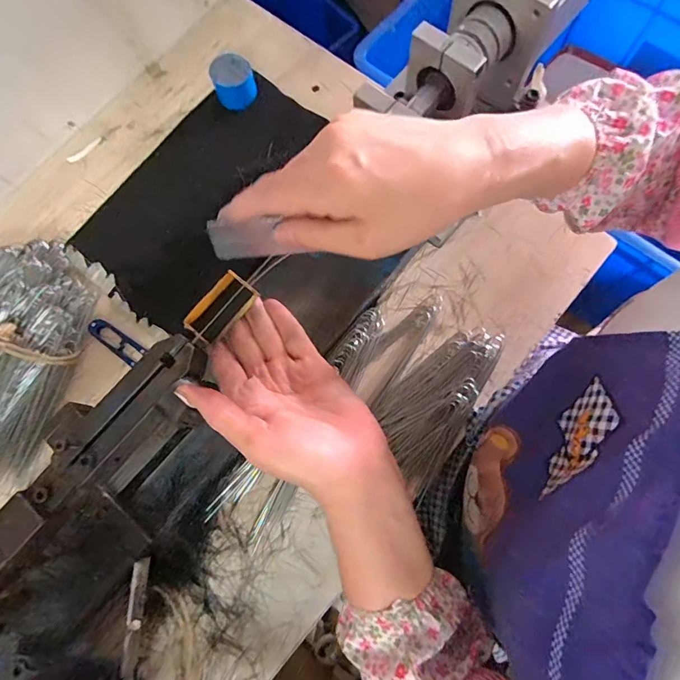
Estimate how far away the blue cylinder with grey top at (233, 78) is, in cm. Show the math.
Edges: (223, 53), (243, 110)
True size ≈ 7.4 cm
Size in pixels = √((243 - 223)² + (110 - 53)²) = 60 px
Focal length ≈ 420 px
Depth = focal length · true size / size in pixels = 420 · 7.4 / 60 = 51.8 cm
